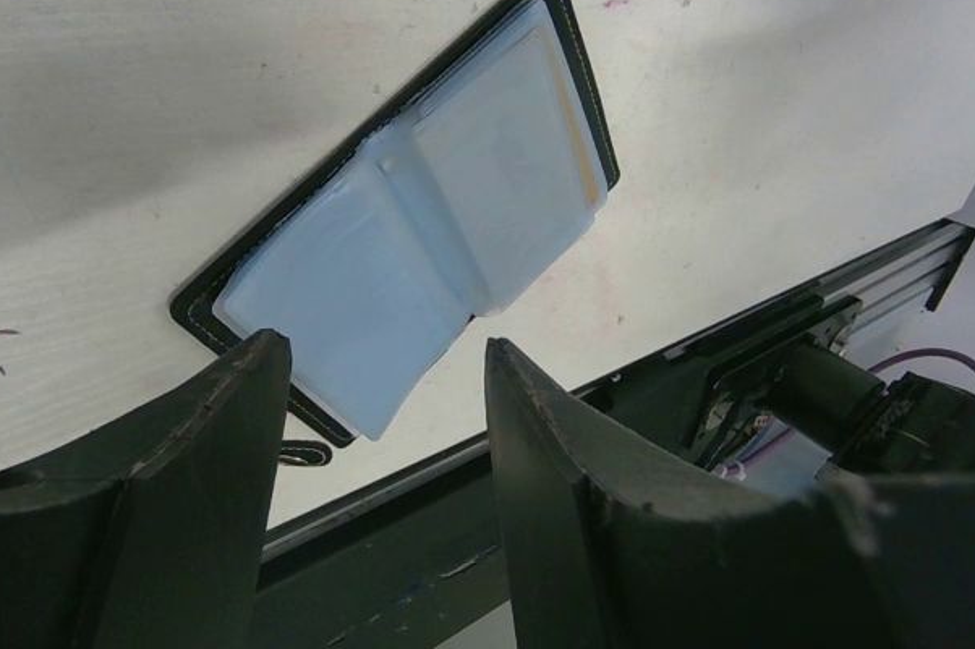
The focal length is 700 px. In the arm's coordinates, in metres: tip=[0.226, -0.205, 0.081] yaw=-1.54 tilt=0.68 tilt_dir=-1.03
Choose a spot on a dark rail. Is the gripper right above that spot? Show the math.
Dark rail: pixel (762, 318)
Going straight down, the gripper lands at: (241, 212)
Error right in the image ≈ 0.355 m
Error up in the image ≈ -0.192 m
Image right, in the arm's axes = (cos(yaw), sin(yaw)) = (cos(-1.54), sin(-1.54)) = (0.031, -1.000)
Image up, in the arm's axes = (-sin(yaw), cos(yaw)) = (1.000, 0.031)
Move = error right × image right + error up × image up = 0.355 × (0.031, -1.000) + (-0.192) × (1.000, 0.031) = (-0.181, -0.361) m
New position = tip + move = (0.226, -0.205) + (-0.181, -0.361) = (0.045, -0.566) m
Distance to move = √((-0.181)² + (-0.361)²) = 0.404 m
Lined up (within 0.02 m)? 0.404 ≥ 0.02, so no
